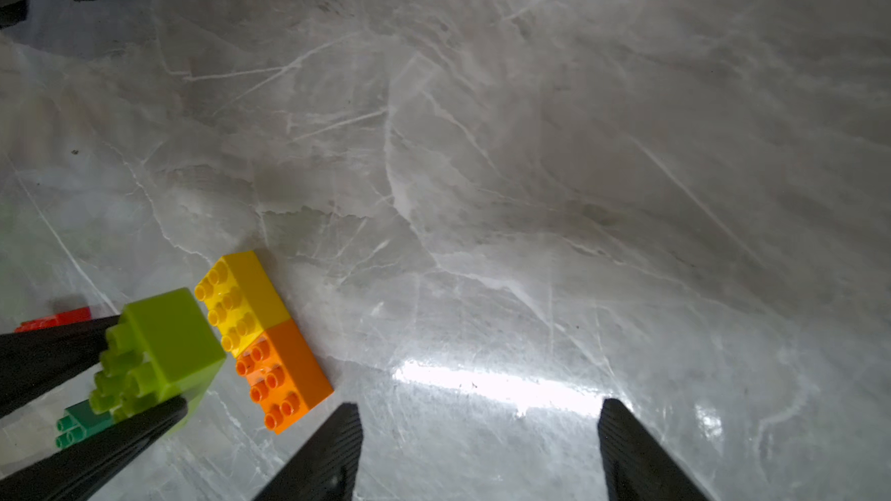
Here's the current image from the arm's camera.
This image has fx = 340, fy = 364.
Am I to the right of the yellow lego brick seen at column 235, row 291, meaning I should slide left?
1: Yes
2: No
1
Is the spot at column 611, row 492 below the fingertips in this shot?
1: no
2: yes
2
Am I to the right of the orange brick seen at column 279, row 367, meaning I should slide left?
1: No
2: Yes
2
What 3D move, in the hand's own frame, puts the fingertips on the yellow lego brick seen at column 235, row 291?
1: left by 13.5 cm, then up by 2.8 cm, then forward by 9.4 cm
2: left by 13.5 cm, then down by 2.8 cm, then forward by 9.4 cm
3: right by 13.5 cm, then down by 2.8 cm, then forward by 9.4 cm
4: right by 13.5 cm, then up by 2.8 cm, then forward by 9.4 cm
2
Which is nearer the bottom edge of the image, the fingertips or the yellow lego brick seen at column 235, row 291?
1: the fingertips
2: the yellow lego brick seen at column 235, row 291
1
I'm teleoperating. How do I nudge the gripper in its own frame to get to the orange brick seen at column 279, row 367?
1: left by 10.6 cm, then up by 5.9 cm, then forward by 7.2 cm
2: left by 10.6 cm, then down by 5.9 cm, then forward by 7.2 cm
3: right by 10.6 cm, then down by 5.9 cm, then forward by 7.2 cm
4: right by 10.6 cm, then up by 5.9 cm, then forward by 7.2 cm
2
